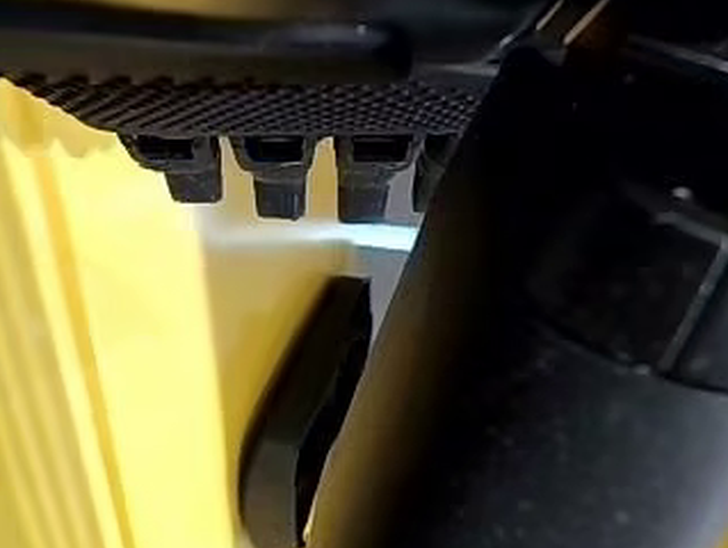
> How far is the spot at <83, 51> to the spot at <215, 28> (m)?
0.019
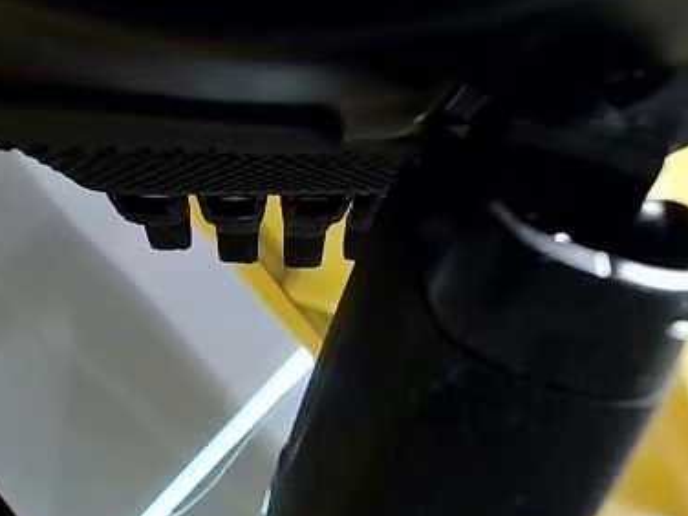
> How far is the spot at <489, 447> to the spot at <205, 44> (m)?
0.052
